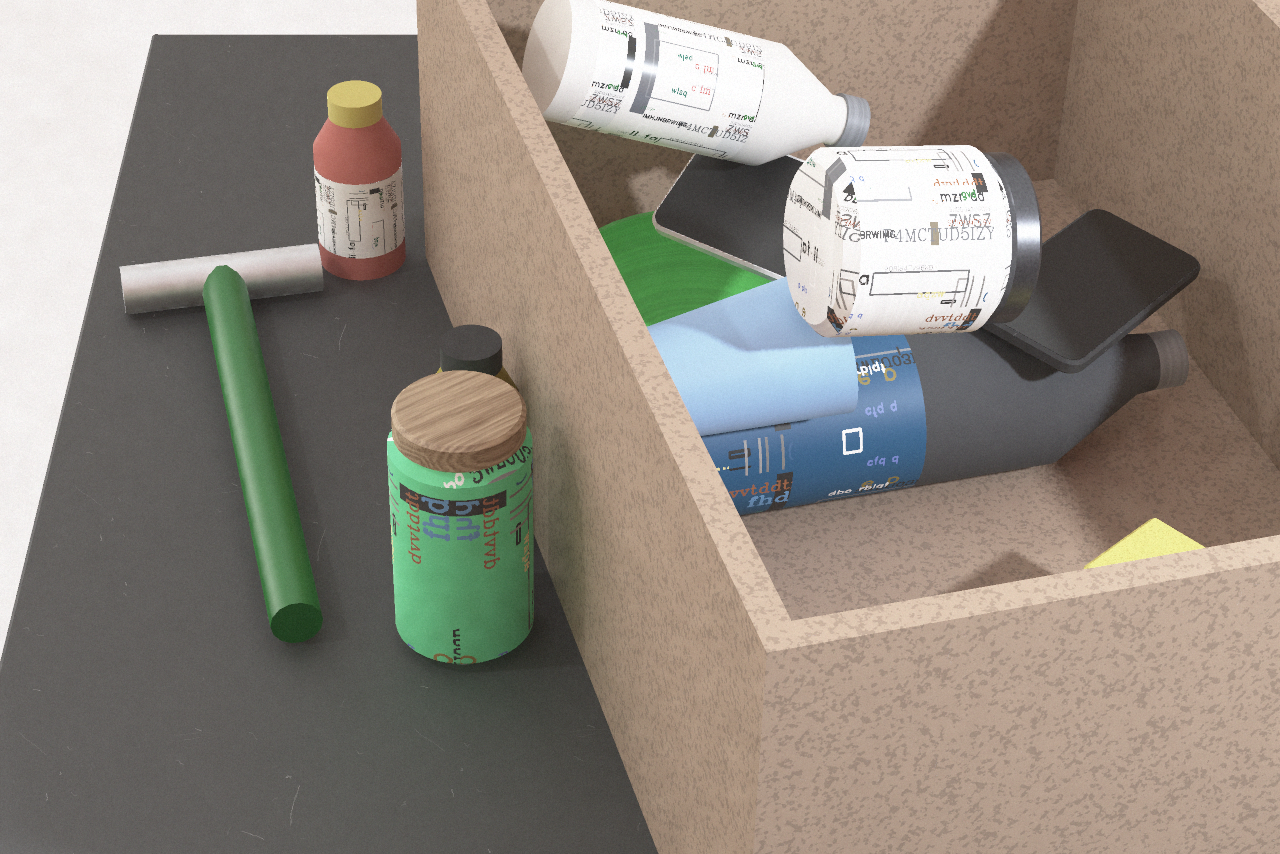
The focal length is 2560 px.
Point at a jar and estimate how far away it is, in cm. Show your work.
Position in the image: (461, 516)
Edges: (459, 370), (461, 664)
Span in the image = √((461 − 459)² + (664 − 370)²) = 294 px
Physical span ≈ 14.0 cm
Depth = focal length × physical span / span in the image = 2560 × 14.0 / 294 = 121.9 cm
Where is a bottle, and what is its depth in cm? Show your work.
Position in the image: (359, 186)
Edges: (353, 81), (364, 279)
Span in the image = √((364 − 353)² + (279 − 81)²) = 198 px
Physical span ≈ 11.4 cm
Depth = focal length × physical span / span in the image = 2560 × 11.4 / 198 = 147.4 cm
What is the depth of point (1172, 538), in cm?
118.5
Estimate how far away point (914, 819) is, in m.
0.967
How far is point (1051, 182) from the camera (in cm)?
155.5
